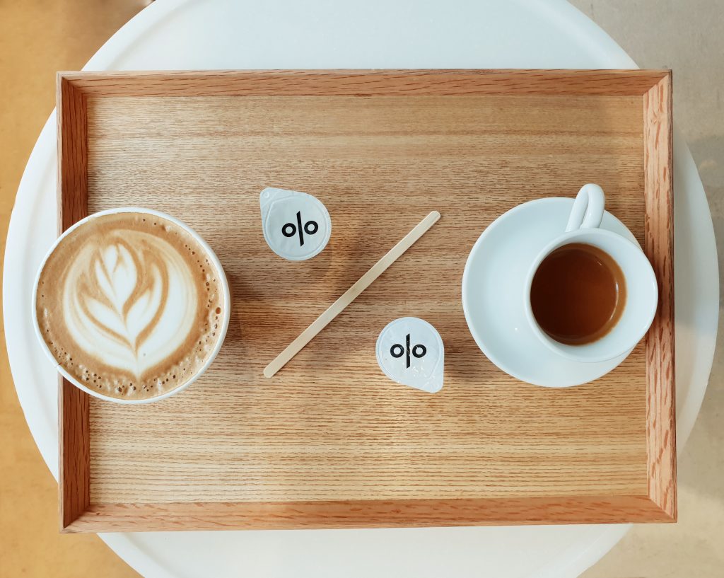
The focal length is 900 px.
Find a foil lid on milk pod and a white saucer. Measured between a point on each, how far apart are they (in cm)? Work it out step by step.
Foil lid on milk pod: at (412, 354), depth ≈ 53.2 cm
White saucer: at (508, 298), depth ≈ 50.7 cm
Difference in the image plane ≈ 6.2 cm
Depth difference = 53.2 − 50.7 = 2.5 cm
Distance = √(difference in the image plane² + depth difference²) = √(6.2² + 2.5²) = 6.7 cm
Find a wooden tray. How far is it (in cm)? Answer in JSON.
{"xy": [336, 378], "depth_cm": 54.5}
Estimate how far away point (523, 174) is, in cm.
54.8
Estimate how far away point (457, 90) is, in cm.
54.6
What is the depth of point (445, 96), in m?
0.548
